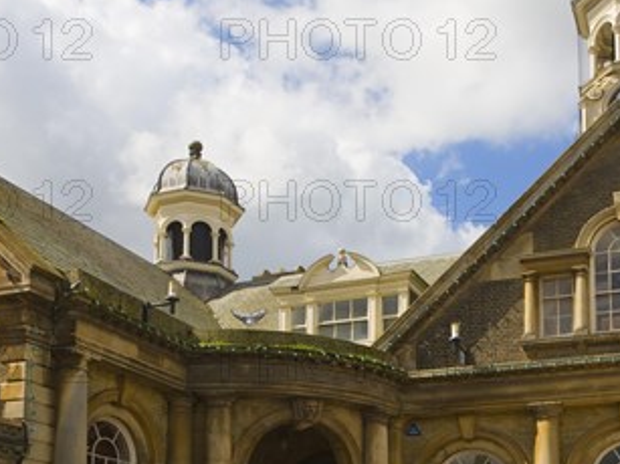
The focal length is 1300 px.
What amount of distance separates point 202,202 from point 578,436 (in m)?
18.4

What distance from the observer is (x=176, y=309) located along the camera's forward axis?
31294 millimetres

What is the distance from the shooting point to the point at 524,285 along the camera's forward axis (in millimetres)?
26645

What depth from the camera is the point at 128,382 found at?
2295cm

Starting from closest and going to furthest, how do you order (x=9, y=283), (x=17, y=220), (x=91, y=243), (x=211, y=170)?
(x=9, y=283), (x=17, y=220), (x=91, y=243), (x=211, y=170)

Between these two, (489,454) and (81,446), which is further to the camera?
(489,454)

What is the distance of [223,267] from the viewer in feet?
133

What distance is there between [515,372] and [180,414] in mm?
6730

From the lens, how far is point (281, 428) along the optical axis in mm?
26781

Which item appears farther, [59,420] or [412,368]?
[412,368]

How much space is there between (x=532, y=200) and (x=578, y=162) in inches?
49.3

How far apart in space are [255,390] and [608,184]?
27.8 ft

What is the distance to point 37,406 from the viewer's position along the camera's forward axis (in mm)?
20866

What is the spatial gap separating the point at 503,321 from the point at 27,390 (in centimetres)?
1041

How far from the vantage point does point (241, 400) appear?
80.1ft

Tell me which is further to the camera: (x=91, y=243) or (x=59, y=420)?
(x=91, y=243)

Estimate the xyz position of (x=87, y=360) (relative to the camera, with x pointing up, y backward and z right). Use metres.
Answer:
(-2.09, -21.53, -3.61)

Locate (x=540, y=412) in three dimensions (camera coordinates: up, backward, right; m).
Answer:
(-3.59, -25.43, 4.56)

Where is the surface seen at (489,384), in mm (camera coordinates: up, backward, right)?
(-3101, -26147, 3647)

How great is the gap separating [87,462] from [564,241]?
10.7 meters

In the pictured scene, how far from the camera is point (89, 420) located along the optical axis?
72.1 ft

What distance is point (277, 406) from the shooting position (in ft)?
80.6

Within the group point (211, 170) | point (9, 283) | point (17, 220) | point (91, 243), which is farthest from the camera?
point (211, 170)
